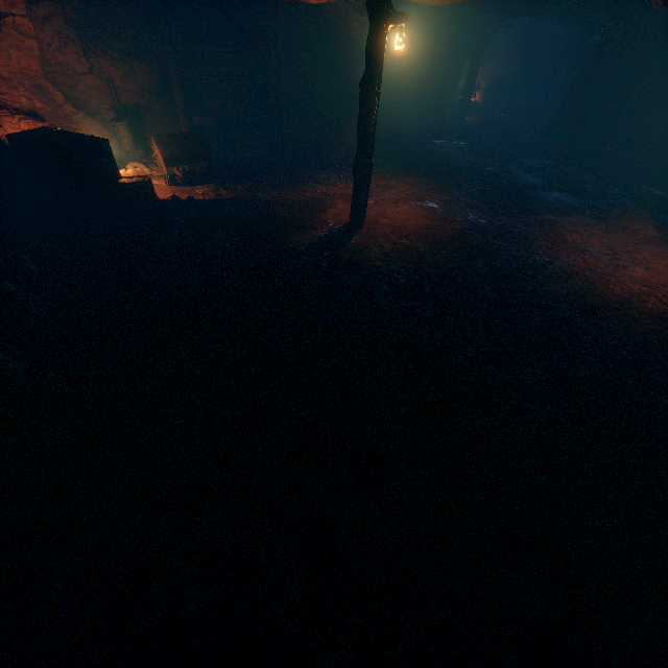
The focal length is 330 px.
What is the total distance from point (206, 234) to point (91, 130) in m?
6.77

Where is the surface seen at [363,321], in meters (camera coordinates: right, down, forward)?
(0.55, -0.22, 6.17)

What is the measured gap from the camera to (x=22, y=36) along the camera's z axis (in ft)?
27.8

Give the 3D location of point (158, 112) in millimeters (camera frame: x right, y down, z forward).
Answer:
(-6397, -8067, 12148)

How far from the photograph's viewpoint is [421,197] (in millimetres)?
10594

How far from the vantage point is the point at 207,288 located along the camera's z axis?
671 cm

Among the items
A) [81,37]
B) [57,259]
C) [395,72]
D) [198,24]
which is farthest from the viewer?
[395,72]

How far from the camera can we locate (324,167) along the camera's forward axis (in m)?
12.3

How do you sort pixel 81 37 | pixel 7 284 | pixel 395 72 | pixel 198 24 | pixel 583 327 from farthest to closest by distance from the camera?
pixel 395 72
pixel 198 24
pixel 81 37
pixel 583 327
pixel 7 284

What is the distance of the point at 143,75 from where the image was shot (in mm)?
11023

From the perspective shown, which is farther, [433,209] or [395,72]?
[395,72]

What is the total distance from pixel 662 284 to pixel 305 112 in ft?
40.6

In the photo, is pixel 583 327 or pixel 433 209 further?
pixel 433 209

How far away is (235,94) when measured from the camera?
11.5 metres

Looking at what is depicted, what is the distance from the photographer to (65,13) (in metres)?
9.19

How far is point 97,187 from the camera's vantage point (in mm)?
7906

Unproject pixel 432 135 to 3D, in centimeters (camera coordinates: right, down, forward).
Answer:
(484, -975, 1638)

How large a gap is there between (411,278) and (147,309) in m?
5.34

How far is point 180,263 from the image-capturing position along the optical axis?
23.4 ft

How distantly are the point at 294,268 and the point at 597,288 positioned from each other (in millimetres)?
6727

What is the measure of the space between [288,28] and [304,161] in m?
3.96

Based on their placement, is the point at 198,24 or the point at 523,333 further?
the point at 198,24

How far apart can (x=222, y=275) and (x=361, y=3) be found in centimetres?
999
